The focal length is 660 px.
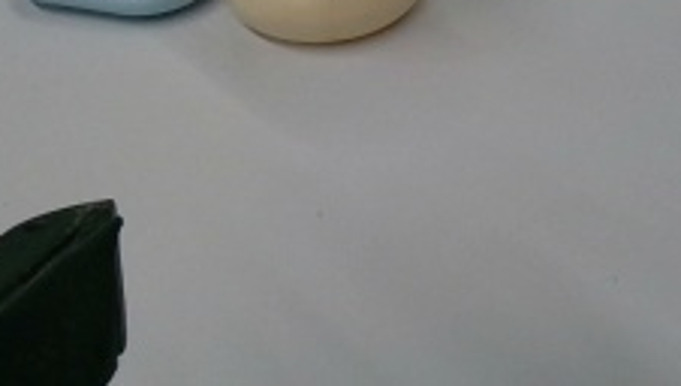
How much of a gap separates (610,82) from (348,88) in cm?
11.4

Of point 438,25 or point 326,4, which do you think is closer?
point 326,4

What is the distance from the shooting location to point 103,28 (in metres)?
0.339

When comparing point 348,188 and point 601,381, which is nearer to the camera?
point 601,381

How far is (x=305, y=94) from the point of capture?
0.288 metres

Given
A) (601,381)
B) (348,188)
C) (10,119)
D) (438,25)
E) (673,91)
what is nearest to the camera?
(601,381)

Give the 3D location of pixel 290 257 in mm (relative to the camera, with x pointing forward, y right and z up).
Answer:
(228, -17, -22)

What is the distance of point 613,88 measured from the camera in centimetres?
27.4

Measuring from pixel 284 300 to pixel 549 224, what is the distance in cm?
9.5

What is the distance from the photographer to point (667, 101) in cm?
26.5

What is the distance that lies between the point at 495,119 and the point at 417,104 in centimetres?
3.4

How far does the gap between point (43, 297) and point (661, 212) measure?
0.212 metres

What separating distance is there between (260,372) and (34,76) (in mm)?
199

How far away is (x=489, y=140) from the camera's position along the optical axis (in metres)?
0.258

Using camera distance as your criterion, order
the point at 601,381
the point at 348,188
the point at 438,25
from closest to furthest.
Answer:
the point at 601,381 → the point at 348,188 → the point at 438,25

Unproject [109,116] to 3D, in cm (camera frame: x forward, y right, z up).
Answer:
(29.0, -10.0, 3.4)

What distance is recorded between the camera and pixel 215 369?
0.663ft

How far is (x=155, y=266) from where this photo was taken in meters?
0.231

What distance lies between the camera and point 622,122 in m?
0.259

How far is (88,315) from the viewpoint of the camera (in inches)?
3.07

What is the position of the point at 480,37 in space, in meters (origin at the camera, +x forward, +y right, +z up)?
(0.307, 0.067, 0.074)

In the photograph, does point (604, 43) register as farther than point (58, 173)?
Yes

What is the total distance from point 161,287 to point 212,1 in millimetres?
182
